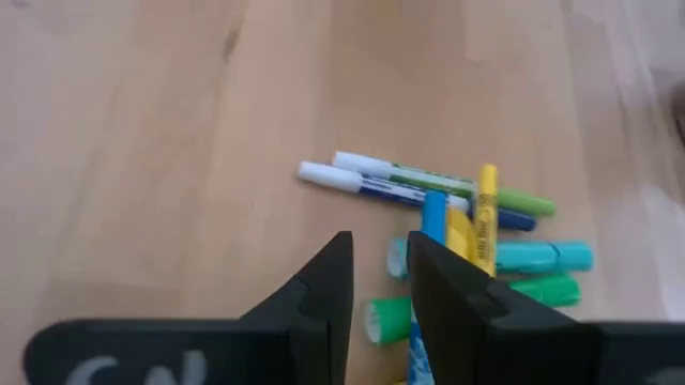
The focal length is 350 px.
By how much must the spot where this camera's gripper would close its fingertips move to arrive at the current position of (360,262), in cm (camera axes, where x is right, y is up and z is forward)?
(-0.1, -1.5, 5.8)

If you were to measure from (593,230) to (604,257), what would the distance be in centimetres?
1.8

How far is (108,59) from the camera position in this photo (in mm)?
155

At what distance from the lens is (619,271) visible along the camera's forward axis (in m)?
0.220

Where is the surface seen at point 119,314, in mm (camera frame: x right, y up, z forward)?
(-83, -46, 129)

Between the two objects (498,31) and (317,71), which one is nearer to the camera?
(317,71)

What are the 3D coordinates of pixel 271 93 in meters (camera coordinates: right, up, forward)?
(-0.036, 0.051, 0.176)

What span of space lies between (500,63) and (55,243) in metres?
0.269

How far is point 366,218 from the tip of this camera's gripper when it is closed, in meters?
0.065

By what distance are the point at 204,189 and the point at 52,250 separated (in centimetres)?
5.8

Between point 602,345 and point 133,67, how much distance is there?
187 mm

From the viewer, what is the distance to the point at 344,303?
89 mm

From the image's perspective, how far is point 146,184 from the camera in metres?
0.145

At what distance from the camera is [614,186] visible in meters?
0.242

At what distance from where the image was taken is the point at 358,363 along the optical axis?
0.499 ft

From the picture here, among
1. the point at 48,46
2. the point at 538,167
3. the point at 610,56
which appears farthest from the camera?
the point at 610,56

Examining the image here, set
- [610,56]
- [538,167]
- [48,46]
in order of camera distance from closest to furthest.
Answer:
[48,46] → [538,167] → [610,56]

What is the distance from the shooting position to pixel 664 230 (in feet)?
0.804

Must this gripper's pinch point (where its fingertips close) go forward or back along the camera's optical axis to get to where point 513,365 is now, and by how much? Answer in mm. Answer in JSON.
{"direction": "back", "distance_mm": 59}

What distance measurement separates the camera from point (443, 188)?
0.604 feet

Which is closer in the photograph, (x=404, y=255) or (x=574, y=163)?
(x=404, y=255)

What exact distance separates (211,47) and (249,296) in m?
0.123

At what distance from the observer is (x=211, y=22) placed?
0.176 meters

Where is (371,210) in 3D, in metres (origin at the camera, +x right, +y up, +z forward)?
(0.016, -0.008, 0.176)

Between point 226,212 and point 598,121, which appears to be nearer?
point 226,212

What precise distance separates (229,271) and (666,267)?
28.5 centimetres

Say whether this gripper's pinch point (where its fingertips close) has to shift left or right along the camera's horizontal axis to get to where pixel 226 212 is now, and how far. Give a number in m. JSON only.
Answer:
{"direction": "left", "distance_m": 0.061}
